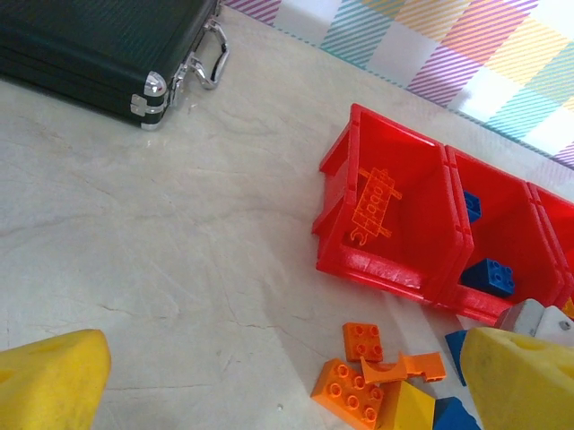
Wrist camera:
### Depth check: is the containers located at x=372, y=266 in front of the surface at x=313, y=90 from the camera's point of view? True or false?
true

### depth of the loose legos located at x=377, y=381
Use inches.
10.3 in

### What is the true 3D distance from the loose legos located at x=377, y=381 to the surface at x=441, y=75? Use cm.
55.1 cm

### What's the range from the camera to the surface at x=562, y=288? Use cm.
34.1 cm

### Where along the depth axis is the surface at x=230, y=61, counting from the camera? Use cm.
47.0 cm

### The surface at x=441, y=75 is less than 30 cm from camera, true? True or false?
false

